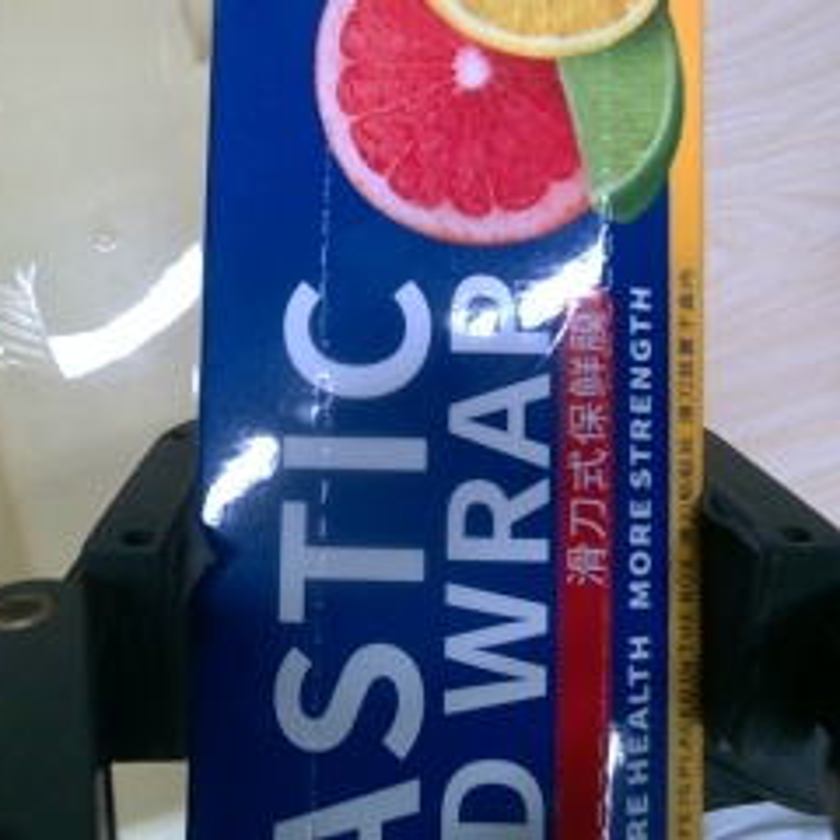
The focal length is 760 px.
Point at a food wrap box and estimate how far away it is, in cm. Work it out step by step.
Location: (453, 428)
Edges: (201, 419), (698, 419)
Apparent span = 698 - 201 = 497 px
Actual span ~ 5.2 cm
Distance from the camera = focal length * actual span / apparent span = 760 * 5.2 / 497 = 8.0 cm
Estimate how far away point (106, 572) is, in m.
0.071
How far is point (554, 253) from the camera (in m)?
0.080
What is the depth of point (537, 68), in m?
0.081
